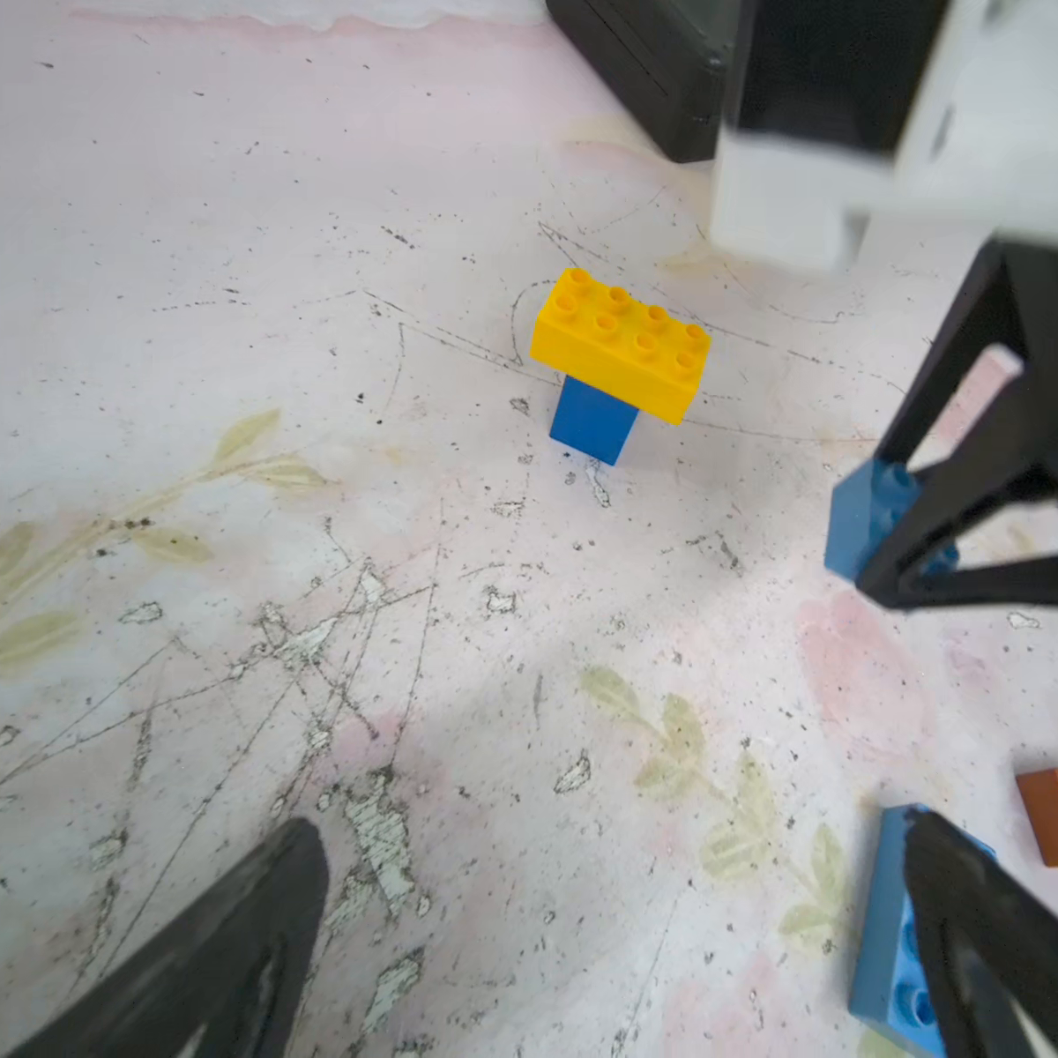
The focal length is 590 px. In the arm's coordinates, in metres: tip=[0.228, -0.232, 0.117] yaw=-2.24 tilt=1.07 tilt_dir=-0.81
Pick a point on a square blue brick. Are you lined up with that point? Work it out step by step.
Square blue brick: at (592, 416)
Going straight down, the gripper lands at: (525, 890)
Gap right in the image ~ 0.012 m
Gap up in the image ~ 0.157 m
Image right, in the arm's axes = (cos(yaw), sin(yaw)) = (cos(-2.24), sin(-2.24)) = (-0.620, -0.784)
Image up, in the arm's axes = (-sin(yaw), cos(yaw)) = (0.784, -0.620)
Move = gap right * image right + gap up * image up = 0.012 * (-0.620, -0.784) + 0.157 * (0.784, -0.620) = (0.116, -0.107) m
Goal = tip + move = (0.228, -0.232) + (0.116, -0.107) = (0.344, -0.339) m
Distance to move = sqrt(0.116**2 + (-0.107)**2) = 0.158 m
Lined up (within 0.02 m)? 0.158 >= 0.02, so no
